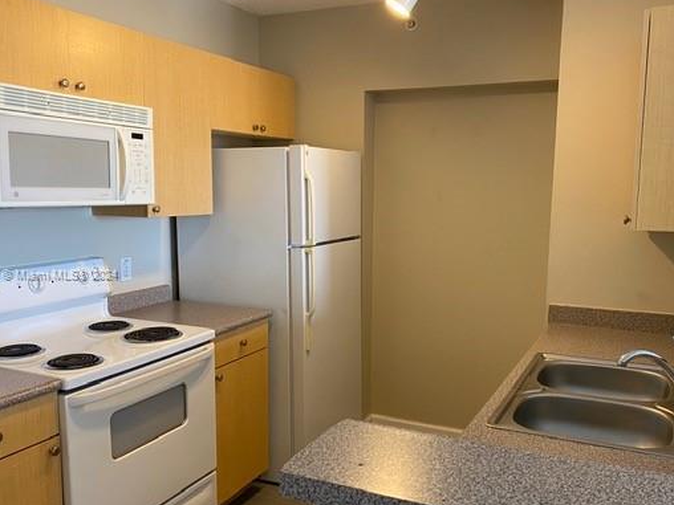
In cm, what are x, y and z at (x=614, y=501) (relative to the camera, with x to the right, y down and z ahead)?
(38, 34, 83)

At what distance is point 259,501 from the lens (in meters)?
3.14

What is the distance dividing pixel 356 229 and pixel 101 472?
6.50ft

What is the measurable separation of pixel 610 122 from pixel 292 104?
1869 millimetres

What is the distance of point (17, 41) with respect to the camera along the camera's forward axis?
217 centimetres

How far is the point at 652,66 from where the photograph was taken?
227 centimetres

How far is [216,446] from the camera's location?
2858 millimetres

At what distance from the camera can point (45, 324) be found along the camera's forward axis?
2.65 metres

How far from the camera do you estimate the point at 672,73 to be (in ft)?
7.35

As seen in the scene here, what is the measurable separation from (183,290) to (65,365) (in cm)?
125

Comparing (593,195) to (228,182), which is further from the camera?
(228,182)

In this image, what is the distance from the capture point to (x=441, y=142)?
3.76m

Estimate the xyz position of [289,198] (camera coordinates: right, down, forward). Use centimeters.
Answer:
(-23, -27, 315)

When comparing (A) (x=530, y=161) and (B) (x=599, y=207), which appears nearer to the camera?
(B) (x=599, y=207)

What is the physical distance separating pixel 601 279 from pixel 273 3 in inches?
91.4

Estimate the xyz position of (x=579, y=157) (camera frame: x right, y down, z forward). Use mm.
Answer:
(1076, -424, 2772)

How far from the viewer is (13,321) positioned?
252cm

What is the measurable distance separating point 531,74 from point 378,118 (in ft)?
3.24

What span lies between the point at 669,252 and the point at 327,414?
1.91 meters

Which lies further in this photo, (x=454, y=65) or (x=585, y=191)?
(x=454, y=65)

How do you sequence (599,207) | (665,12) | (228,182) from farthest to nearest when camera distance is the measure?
1. (228,182)
2. (599,207)
3. (665,12)

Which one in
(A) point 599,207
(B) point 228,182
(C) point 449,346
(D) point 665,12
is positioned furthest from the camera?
(C) point 449,346

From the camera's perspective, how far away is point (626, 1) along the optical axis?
2630 millimetres
